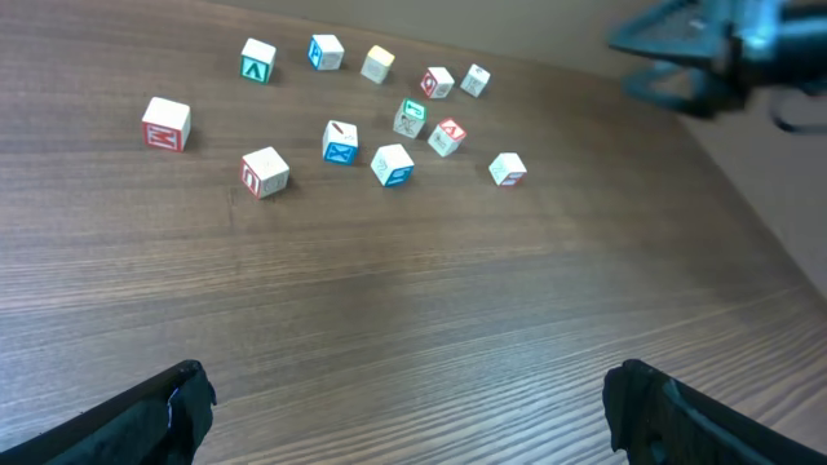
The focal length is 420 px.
Tell me how far into the scene the blue-printed cube at (340, 142) sits, measured from the camera. Report lengths in inches. Digits only.
17
Give the depth of the red-printed white cube at (507, 168) relative to the camera. Report lengths in inches. Digits only.
20
Would a 3.2 inches slot accommodate the blue-printed cube at (340, 142) widthwise? Answer yes or no.
yes
